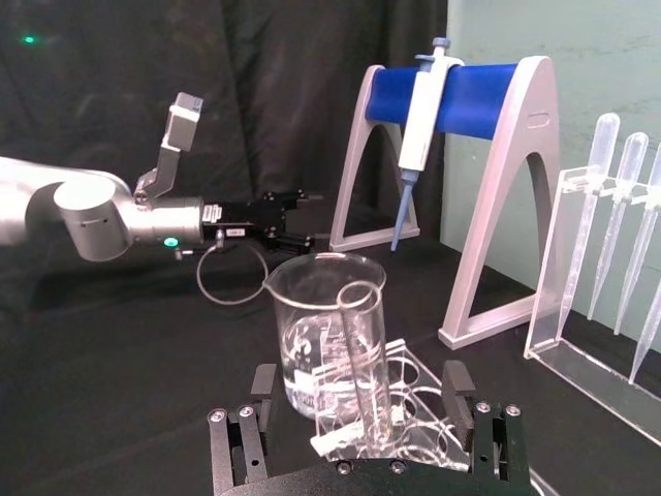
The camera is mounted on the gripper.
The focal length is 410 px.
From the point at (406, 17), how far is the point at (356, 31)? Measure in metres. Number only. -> 0.116
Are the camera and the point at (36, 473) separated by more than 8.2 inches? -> Yes.
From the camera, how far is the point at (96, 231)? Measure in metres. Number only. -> 0.444
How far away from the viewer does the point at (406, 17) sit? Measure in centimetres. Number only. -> 88.1
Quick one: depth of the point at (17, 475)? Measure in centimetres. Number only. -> 31.1
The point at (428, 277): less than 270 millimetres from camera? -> No.
